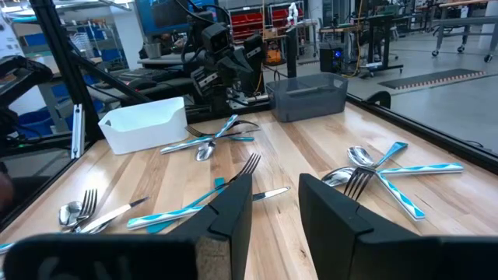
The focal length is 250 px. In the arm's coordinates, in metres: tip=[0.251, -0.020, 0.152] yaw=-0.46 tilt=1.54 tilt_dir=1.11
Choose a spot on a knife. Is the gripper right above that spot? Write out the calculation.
Knife: at (137, 222)
Going straight down, the gripper lands: below the picture
Offset right in the picture ≈ -0.182 m
Offset up in the picture ≈ 0.167 m
Picture right, in the arm's axes = (cos(yaw), sin(yaw)) = (cos(-0.46), sin(-0.46)) = (0.896, -0.444)
Picture up, in the arm's axes = (-sin(yaw), cos(yaw)) = (0.444, 0.896)
Move = offset right × picture right + offset up × picture up = -0.182 × (0.896, -0.444) + 0.167 × (0.444, 0.896) = (-0.089, 0.230) m
New position = tip + move = (0.251, -0.020) + (-0.089, 0.230) = (0.162, 0.210) m
Length of the move = √((-0.089)² + 0.230²) = 0.247 m
Lined up (within 0.02 m)? 0.247 ≥ 0.02, so no
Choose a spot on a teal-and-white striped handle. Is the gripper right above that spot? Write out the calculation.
Teal-and-white striped handle: at (415, 213)
Going straight down, the gripper lands: below the picture
Offset right in the picture ≈ 0.159 m
Offset up in the picture ≈ 0.143 m
Picture right, in the arm's axes = (cos(yaw), sin(yaw)) = (cos(-0.46), sin(-0.46)) = (0.896, -0.444)
Picture up, in the arm's axes = (-sin(yaw), cos(yaw)) = (0.444, 0.896)
Move = offset right × picture right + offset up × picture up = 0.159 × (0.896, -0.444) + 0.143 × (0.444, 0.896) = (0.206, 0.058) m
New position = tip + move = (0.251, -0.020) + (0.206, 0.058) = (0.457, 0.038) m
Length of the move = √(0.206² + 0.058²) = 0.214 m
Lined up (within 0.02 m)? 0.214 ≥ 0.02, so no
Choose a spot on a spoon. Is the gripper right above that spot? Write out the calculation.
Spoon: at (360, 158)
Going straight down, the gripper lands: below the picture
Offset right in the picture ≈ 0.146 m
Offset up in the picture ≈ 0.275 m
Picture right, in the arm's axes = (cos(yaw), sin(yaw)) = (cos(-0.46), sin(-0.46)) = (0.896, -0.444)
Picture up, in the arm's axes = (-sin(yaw), cos(yaw)) = (0.444, 0.896)
Move = offset right × picture right + offset up × picture up = 0.146 × (0.896, -0.444) + 0.275 × (0.444, 0.896) = (0.253, 0.182) m
New position = tip + move = (0.251, -0.020) + (0.253, 0.182) = (0.504, 0.162) m
Length of the move = √(0.253² + 0.182²) = 0.312 m
Lined up (within 0.02 m)? 0.312 ≥ 0.02, so no
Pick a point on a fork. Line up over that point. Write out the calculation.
Fork: at (151, 217)
Going straight down, the gripper lands: below the picture
Offset right in the picture ≈ -0.166 m
Offset up in the picture ≈ 0.175 m
Picture right, in the arm's axes = (cos(yaw), sin(yaw)) = (cos(-0.46), sin(-0.46)) = (0.896, -0.444)
Picture up, in the arm's axes = (-sin(yaw), cos(yaw)) = (0.444, 0.896)
Move = offset right × picture right + offset up × picture up = -0.166 × (0.896, -0.444) + 0.175 × (0.444, 0.896) = (-0.071, 0.231) m
New position = tip + move = (0.251, -0.020) + (-0.071, 0.231) = (0.180, 0.211) m
Length of the move = √((-0.071)² + 0.231²) = 0.242 m
Lined up before moving (within 0.02 m)? 0.242 ≥ 0.02, so no
